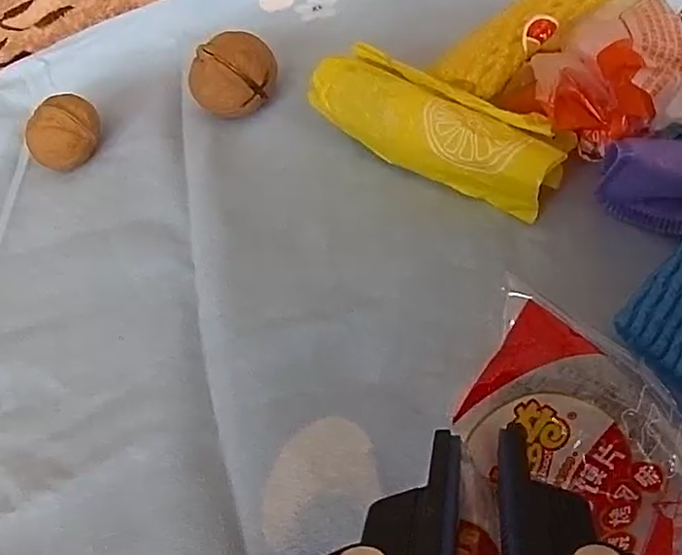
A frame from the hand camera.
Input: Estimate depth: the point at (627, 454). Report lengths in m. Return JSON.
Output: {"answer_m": 0.109}
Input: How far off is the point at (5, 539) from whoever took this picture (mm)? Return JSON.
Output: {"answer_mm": 148}
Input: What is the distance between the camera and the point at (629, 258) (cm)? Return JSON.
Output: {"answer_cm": 16.6}
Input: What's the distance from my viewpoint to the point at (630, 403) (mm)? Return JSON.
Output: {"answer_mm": 114}
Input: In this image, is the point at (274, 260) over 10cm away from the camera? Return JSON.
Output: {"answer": true}
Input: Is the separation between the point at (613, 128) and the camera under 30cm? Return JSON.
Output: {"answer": true}
